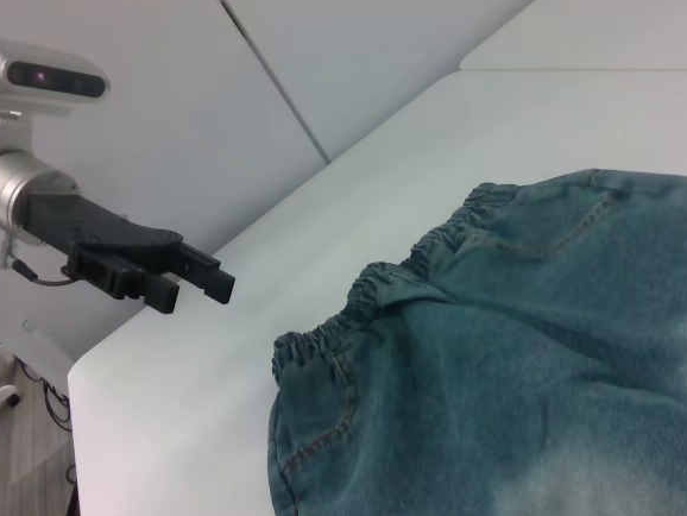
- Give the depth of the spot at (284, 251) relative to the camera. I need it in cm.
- Approximately 85.2 cm
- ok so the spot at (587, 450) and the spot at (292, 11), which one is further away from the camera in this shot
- The spot at (292, 11)
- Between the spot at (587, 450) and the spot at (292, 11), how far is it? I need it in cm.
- Approximately 73.5 cm
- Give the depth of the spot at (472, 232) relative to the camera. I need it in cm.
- Approximately 58.8 cm
